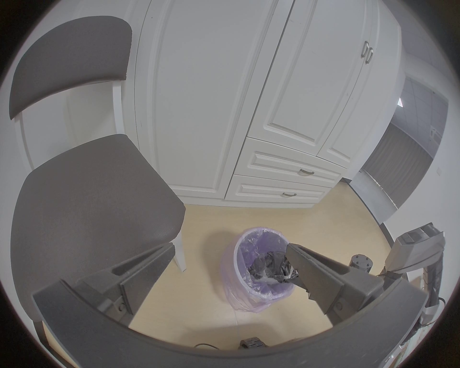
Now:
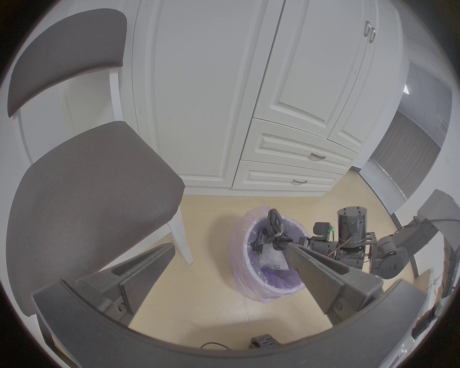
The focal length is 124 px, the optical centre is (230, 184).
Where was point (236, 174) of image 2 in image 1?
[229, 186]
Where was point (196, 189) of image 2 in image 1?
[190, 199]
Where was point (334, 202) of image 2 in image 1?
[322, 213]
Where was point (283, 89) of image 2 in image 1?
[276, 111]
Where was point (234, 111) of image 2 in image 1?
[230, 130]
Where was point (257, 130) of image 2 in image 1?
[250, 148]
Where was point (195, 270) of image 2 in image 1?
[188, 276]
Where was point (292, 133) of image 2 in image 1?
[283, 151]
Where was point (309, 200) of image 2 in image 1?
[298, 212]
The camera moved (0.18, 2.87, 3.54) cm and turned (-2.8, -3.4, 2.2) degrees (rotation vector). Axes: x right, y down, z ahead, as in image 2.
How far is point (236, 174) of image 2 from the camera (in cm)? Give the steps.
In image 1: (229, 186)
Lens distortion: small
With the camera's turn undone = (229, 186) rotated by (2.8, 3.4, -2.2) degrees = (236, 180)
Parallax in y = 180 - 174 = 6 px, too small to triangulate
Estimated depth: about 58.1 cm
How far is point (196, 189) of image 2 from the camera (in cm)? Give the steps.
In image 1: (190, 199)
Lens distortion: small
With the camera's turn undone = (190, 199) rotated by (2.8, 3.4, -2.2) degrees = (199, 194)
Parallax in y = 194 - 189 = 5 px, too small to triangulate
Estimated depth: about 63.1 cm
